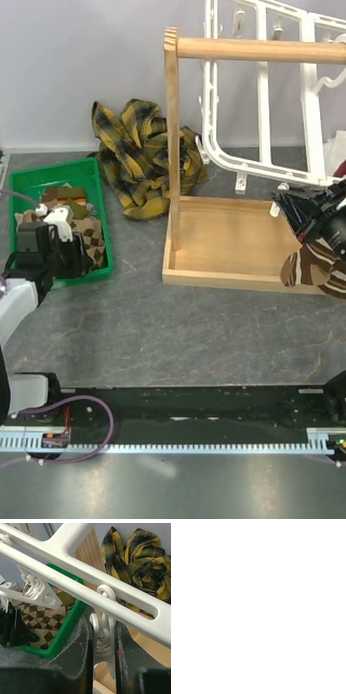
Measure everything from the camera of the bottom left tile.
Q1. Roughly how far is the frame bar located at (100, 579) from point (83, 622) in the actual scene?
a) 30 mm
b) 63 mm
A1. a)

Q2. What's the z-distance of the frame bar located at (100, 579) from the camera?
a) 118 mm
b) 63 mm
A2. a)

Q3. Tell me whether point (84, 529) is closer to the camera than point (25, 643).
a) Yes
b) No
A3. a)

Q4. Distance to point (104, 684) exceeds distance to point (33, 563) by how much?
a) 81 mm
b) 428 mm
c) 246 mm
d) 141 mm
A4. b)

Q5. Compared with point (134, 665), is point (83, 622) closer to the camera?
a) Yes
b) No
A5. b)

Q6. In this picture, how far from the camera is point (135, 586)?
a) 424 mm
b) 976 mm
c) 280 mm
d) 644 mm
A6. d)

